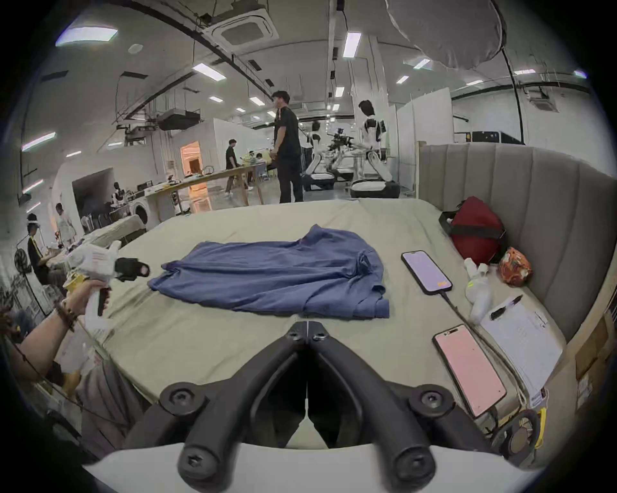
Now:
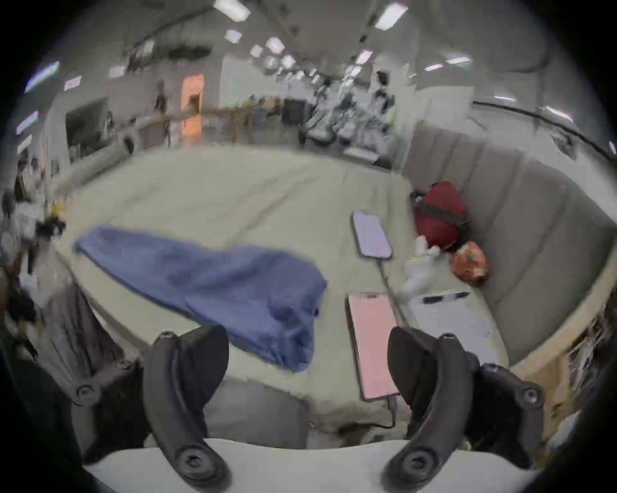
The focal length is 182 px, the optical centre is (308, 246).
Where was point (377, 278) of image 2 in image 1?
[449, 311]
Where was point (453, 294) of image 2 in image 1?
[511, 302]
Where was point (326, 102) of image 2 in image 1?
[321, 144]
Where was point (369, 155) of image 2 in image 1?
[377, 186]
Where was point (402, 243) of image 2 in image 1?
[453, 269]
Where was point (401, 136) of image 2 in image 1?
[398, 157]
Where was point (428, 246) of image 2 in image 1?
[477, 266]
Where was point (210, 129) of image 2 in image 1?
[216, 188]
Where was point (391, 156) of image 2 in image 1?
[396, 180]
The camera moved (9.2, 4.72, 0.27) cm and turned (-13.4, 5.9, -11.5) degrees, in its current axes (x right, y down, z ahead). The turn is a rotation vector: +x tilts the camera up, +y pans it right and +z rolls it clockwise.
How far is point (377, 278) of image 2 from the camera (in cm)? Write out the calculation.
In image 1: (449, 311)
Lens distortion: too large to triangulate
Estimated depth ~ 32.2 cm
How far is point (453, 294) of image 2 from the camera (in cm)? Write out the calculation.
In image 1: (511, 302)
Lens distortion: too large to triangulate
Estimated depth ~ 28.5 cm
